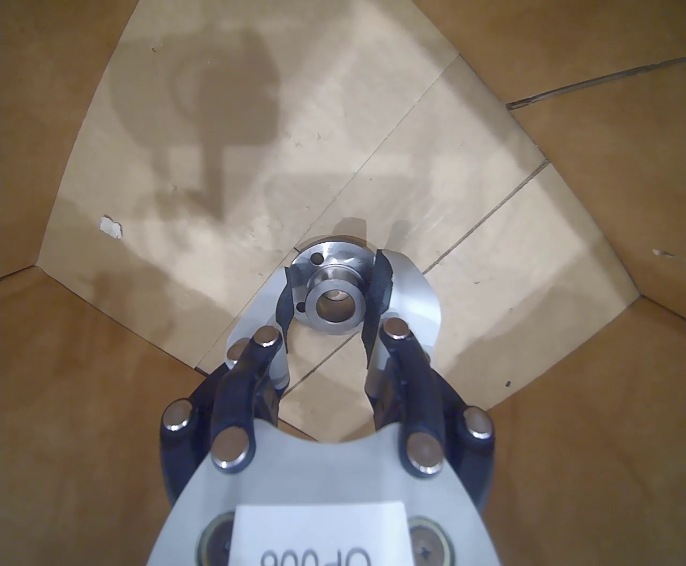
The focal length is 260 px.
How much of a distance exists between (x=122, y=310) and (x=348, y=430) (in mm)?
169

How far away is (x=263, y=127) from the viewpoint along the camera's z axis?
0.11 metres

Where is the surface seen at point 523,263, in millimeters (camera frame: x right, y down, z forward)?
(101, -6, 128)

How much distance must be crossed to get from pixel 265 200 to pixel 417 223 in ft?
0.24

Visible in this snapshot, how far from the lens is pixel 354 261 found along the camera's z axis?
0.419 feet

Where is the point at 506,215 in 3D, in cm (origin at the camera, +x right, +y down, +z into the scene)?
(8.5, -2.9, 11.9)

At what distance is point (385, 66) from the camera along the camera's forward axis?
0.322 feet

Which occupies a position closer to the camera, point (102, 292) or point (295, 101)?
point (295, 101)

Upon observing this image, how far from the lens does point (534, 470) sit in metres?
0.13

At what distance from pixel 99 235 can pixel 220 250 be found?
67mm

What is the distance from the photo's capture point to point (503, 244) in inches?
4.93

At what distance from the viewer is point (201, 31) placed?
9.6cm

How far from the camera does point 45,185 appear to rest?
118 millimetres

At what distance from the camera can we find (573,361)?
0.472ft

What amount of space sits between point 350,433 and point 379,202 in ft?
0.55

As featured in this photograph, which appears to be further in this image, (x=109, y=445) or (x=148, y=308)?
(x=148, y=308)

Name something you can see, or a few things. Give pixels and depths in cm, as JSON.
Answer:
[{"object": "box floor", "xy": [268, 161], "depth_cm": 11.6}, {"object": "round metal flange hub", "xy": [335, 303], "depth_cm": 13.4}]
